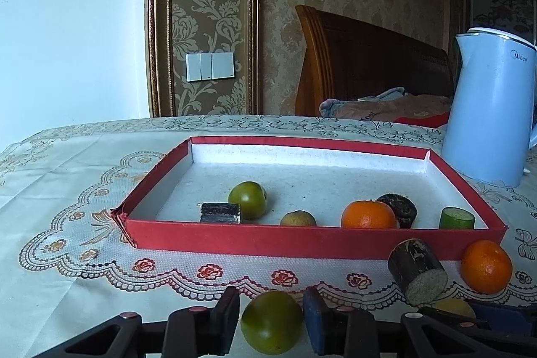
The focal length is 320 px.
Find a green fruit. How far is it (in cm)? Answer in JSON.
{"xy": [249, 195], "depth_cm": 26.6}
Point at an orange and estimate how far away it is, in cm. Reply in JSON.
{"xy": [485, 262], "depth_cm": 18.8}
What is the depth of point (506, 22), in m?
2.165
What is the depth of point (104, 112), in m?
0.809
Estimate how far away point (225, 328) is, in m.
0.103
